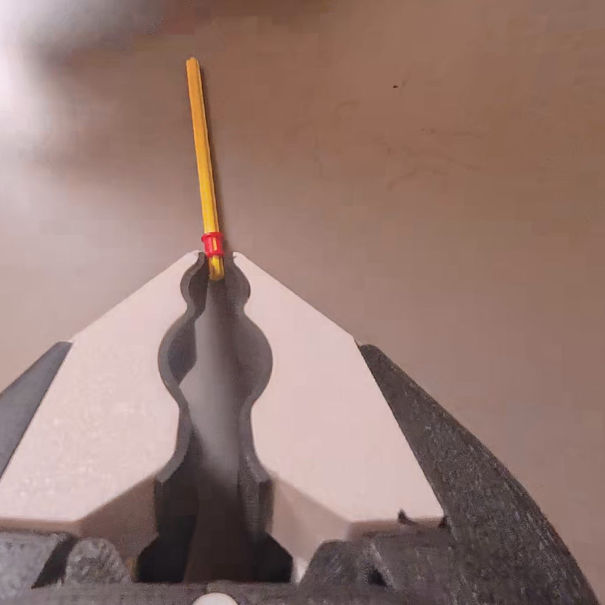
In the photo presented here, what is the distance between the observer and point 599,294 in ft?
0.510

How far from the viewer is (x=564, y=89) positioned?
17.5cm

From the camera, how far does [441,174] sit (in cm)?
16.6

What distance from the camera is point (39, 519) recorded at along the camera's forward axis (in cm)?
5.8

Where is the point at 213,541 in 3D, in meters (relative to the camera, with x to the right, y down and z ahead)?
(-0.027, 0.068, 0.131)

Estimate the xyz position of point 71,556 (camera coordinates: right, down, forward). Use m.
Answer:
(-0.029, 0.032, 0.055)

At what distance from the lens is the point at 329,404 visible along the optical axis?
8.5 centimetres

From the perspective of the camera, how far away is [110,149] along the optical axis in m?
0.166

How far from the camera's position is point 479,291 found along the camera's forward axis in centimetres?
15.5

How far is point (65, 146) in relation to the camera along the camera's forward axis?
0.165 meters

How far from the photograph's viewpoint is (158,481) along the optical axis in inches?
2.62
